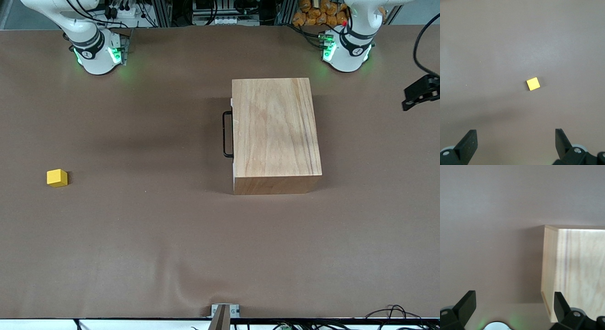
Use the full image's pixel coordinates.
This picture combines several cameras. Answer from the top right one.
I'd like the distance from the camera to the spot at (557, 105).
26.9 in

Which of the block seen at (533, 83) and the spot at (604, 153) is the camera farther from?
the block seen at (533, 83)

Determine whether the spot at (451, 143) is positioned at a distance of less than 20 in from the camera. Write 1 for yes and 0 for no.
0

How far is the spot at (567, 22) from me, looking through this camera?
25.6 in

